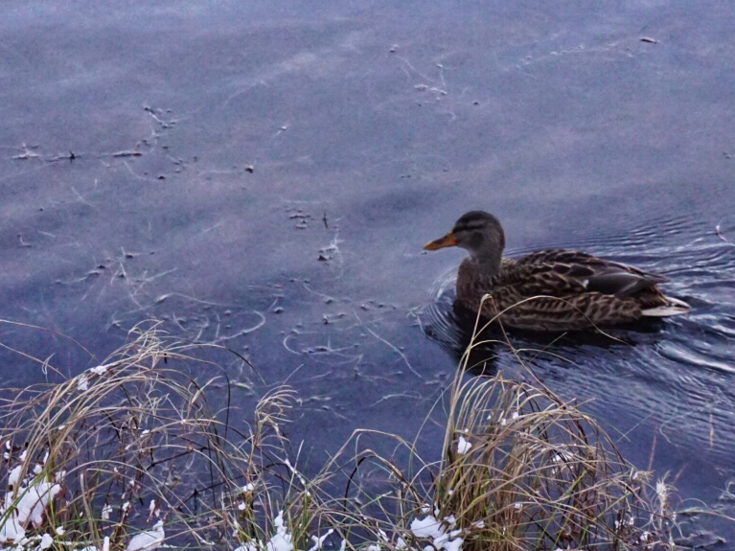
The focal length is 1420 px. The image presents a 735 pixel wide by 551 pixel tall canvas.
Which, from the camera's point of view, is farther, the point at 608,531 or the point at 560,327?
the point at 560,327

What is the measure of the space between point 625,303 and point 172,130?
2632 mm

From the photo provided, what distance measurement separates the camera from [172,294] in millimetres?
6270

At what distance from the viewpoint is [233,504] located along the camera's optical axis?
448cm

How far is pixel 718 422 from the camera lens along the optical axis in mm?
5571

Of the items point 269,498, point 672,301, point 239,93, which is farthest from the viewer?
point 239,93

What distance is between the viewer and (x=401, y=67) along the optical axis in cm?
810

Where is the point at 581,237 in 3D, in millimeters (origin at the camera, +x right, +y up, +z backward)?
(1026, 185, -6946)

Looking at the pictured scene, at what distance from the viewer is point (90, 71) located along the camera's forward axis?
8.09m

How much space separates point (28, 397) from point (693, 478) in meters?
2.53

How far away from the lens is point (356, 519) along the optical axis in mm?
4274

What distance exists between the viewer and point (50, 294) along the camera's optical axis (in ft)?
20.5

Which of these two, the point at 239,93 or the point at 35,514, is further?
the point at 239,93

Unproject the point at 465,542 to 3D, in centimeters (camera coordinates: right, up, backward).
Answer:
(27, -75, -400)

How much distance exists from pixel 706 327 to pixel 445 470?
250cm

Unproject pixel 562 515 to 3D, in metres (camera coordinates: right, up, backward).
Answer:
(0.58, -0.72, -4.31)

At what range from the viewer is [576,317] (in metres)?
6.41

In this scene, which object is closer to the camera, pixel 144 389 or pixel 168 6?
pixel 144 389

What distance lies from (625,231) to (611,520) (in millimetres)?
2562

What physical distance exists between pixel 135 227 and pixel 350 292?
114cm

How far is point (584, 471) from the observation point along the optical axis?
4223mm

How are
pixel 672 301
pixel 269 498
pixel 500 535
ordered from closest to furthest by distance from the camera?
1. pixel 500 535
2. pixel 269 498
3. pixel 672 301

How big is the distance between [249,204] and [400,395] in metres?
1.61
